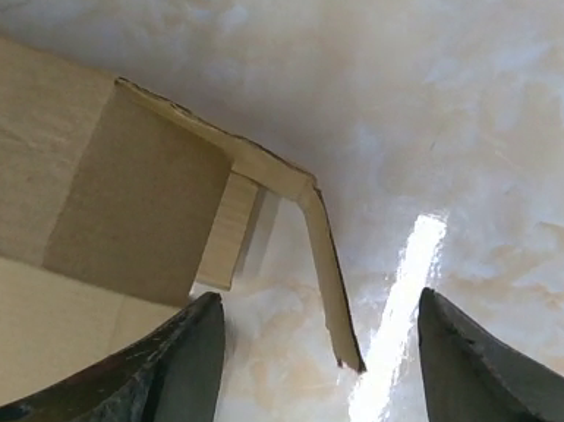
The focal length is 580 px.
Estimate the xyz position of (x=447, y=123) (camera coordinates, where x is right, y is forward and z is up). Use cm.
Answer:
(6.7, 22.9, 3.5)

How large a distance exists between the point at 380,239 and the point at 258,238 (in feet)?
0.163

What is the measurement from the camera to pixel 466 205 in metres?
0.232

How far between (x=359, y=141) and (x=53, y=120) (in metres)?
0.124

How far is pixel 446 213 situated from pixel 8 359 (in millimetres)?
189

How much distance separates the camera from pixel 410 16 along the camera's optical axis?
0.225 m

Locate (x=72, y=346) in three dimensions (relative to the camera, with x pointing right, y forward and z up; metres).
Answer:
(-0.085, 0.241, -0.055)

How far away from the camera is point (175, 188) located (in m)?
0.153

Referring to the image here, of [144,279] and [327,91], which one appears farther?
[327,91]

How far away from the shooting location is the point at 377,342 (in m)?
0.238

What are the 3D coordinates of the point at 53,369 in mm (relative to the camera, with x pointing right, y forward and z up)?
(-93, 242, -65)

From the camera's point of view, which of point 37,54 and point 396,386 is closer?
point 37,54

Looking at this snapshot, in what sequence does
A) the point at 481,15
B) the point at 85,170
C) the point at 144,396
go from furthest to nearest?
the point at 481,15
the point at 85,170
the point at 144,396

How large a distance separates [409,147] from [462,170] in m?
0.024

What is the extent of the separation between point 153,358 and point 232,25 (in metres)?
0.162

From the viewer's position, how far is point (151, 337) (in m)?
0.109

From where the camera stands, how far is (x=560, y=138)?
0.746 ft

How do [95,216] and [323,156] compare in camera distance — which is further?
[323,156]

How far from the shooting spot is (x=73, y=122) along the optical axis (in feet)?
0.463

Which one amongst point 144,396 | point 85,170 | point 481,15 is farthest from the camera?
point 481,15

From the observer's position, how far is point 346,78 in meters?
0.228

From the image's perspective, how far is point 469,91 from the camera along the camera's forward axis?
0.745 feet

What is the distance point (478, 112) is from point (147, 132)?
5.52 inches
